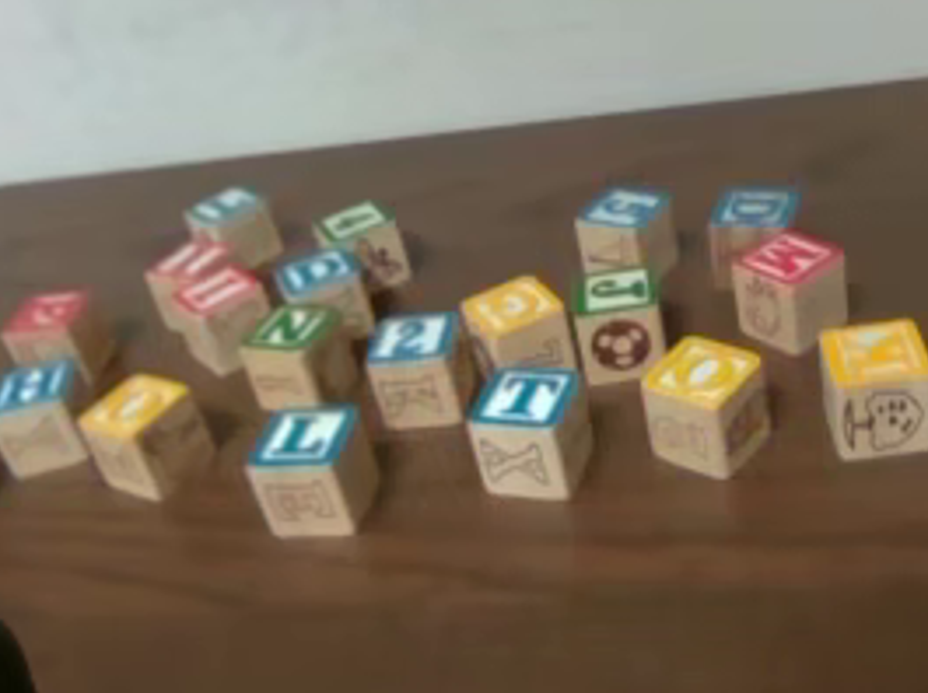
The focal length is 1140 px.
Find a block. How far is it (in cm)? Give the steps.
Position in the image: (705, 390)
Edge pixels: (705, 341), (705, 474)
Apparent size = 474 - 341 = 133 px
True size: about 4.2 cm
Depth = focal length * true size / apparent size = 1140 * 4.2 / 133 = 36.0 cm
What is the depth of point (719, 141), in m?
0.57
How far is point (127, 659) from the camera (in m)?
0.34
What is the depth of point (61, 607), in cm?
36.5
